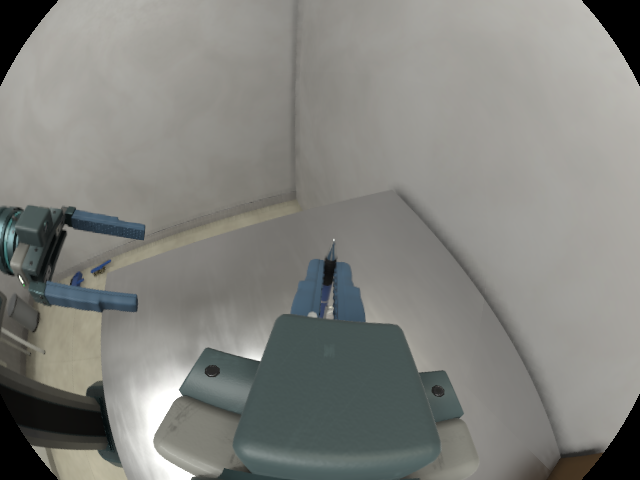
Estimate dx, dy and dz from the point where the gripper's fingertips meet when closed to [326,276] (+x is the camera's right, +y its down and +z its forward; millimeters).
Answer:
(-2, 5, 2)

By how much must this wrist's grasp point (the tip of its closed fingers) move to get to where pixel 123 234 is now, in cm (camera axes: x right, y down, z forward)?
(-22.9, -3.0, 0.2)

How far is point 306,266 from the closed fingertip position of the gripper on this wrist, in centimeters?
24.5

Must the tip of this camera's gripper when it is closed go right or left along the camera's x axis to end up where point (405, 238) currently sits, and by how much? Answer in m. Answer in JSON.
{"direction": "right", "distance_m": 0.191}

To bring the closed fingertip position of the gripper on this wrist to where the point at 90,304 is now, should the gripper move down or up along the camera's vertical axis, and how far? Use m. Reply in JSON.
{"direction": "down", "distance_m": 0.030}

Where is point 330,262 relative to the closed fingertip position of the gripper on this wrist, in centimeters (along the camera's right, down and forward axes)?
(0.1, -0.7, -1.2)

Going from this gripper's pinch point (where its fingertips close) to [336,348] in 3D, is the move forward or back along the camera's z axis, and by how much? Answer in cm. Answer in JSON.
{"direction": "back", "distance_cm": 12.8}

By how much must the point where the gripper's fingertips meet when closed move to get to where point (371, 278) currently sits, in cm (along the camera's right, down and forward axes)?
(9.2, 5.0, 23.2)

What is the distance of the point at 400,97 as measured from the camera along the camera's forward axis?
17.41 inches

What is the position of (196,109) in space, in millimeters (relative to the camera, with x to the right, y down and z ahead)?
(-672, -711, 877)

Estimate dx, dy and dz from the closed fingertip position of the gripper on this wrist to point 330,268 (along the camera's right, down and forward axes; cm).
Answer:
(0.1, -0.2, -0.7)

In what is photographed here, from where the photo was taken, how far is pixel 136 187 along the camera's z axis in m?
0.988

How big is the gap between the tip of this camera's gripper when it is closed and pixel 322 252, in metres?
0.265

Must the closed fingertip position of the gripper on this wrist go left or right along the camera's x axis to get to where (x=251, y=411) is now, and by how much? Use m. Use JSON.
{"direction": "left", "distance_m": 0.017}

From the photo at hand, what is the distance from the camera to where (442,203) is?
450 millimetres

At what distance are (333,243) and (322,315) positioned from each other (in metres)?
0.113

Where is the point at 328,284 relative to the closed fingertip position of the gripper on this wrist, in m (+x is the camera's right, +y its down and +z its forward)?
(0.000, 0.014, 0.010)

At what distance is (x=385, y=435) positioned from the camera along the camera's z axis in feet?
0.068
